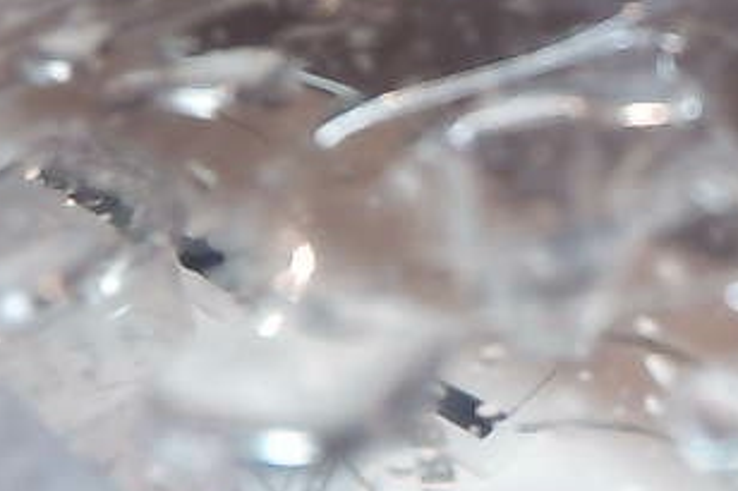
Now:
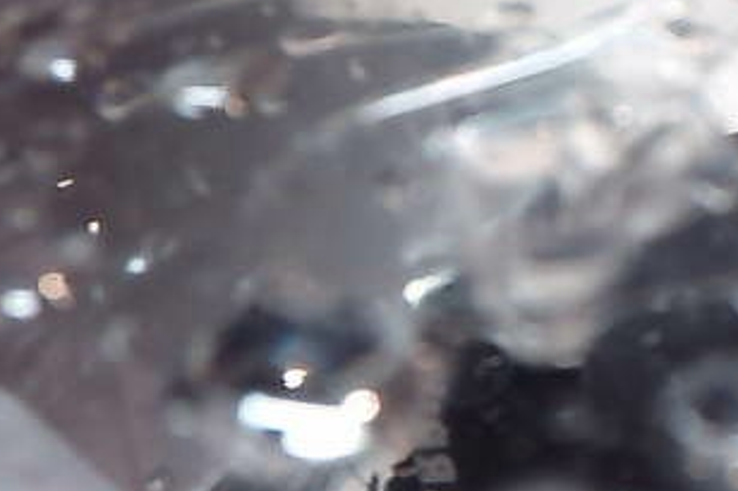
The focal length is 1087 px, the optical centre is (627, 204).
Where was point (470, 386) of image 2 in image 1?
out of view
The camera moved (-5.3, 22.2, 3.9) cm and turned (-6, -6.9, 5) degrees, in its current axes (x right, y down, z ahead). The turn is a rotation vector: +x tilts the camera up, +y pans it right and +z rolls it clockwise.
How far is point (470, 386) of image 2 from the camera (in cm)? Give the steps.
Match in image 1: out of view, so can't triangulate
Depth ≈ 26.2 cm
